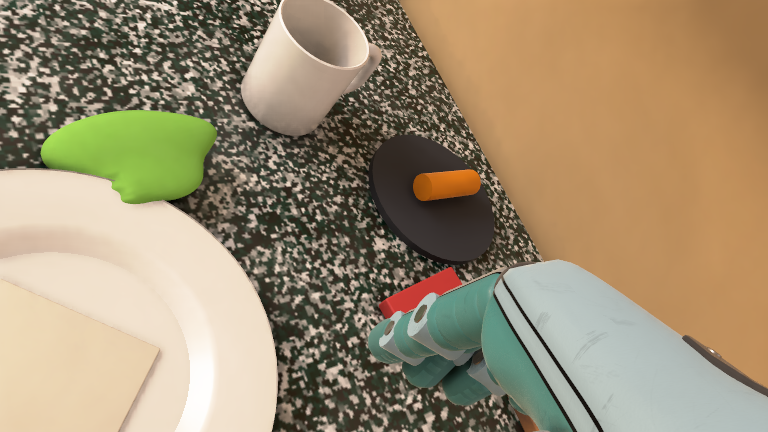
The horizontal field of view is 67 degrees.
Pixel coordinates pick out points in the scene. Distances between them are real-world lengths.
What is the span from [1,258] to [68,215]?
0.044 metres

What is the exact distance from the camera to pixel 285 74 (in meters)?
0.472

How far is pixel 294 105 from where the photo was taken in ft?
1.620

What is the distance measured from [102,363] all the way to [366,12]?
516 millimetres

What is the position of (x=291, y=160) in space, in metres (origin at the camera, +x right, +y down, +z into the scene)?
(-0.082, -0.049, 0.517)

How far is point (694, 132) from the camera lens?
0.602m

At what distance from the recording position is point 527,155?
2.493 feet

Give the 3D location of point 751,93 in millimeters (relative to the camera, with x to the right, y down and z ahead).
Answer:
(354, -118, 560)

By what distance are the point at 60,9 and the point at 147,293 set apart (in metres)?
0.257

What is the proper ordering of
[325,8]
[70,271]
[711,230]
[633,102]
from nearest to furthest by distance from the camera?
[70,271] → [325,8] → [711,230] → [633,102]

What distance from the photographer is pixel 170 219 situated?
0.404 m

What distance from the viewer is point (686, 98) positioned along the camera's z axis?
605mm

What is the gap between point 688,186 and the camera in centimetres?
61.3

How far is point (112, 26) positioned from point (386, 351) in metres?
0.418

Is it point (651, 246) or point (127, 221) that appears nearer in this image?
point (127, 221)

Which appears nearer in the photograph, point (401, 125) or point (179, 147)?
point (179, 147)

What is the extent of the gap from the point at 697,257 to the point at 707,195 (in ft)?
0.219

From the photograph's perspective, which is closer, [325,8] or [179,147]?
[179,147]

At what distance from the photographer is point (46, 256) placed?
360 millimetres

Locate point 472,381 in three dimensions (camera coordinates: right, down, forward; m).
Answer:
(0.033, 0.061, 0.214)

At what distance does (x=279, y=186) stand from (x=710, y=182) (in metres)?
0.436

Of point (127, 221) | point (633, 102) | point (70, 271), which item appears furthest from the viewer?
point (633, 102)

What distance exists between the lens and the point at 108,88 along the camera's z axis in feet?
1.488
